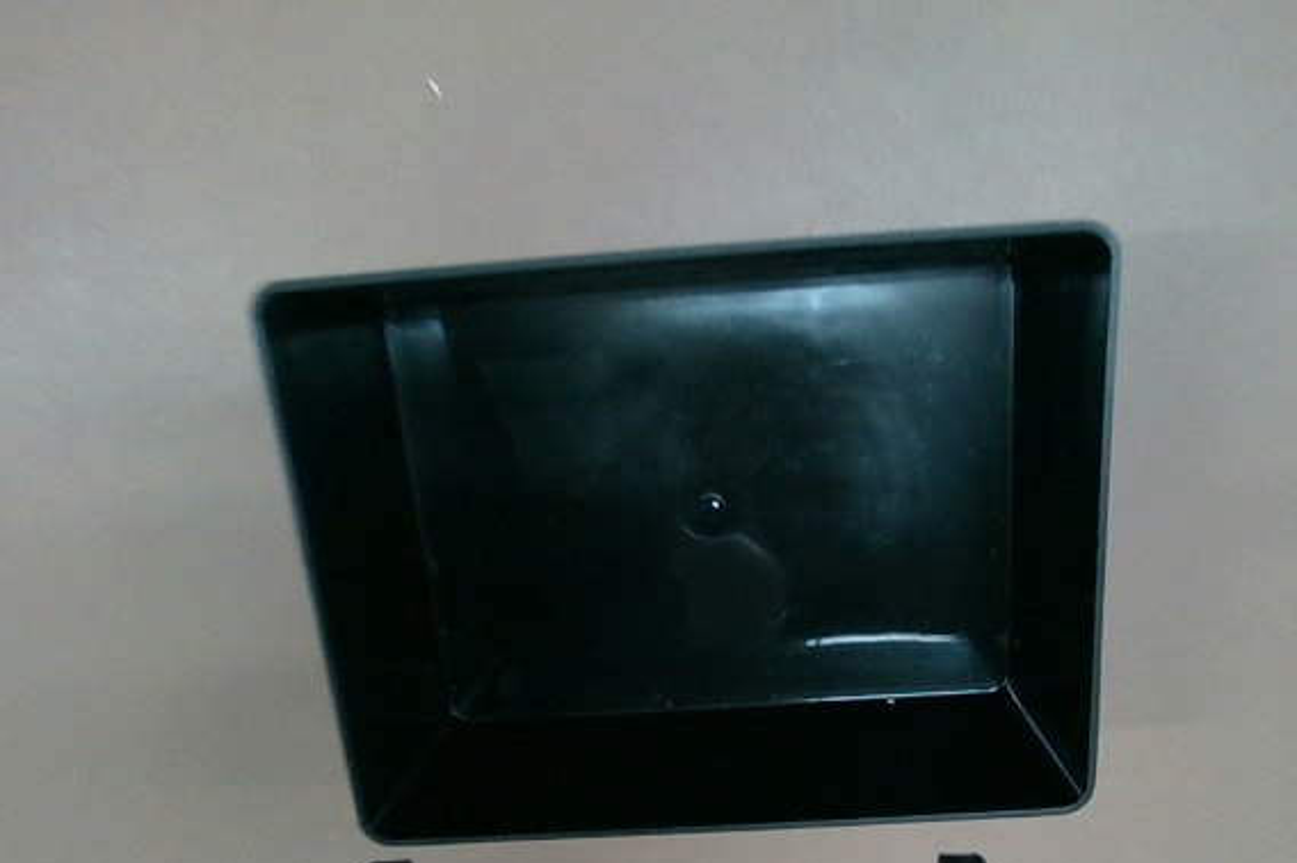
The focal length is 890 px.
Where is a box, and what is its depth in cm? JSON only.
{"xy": [713, 537], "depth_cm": 44.9}
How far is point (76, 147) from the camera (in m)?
0.407
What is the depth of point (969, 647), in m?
0.461
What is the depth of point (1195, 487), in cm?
43.3
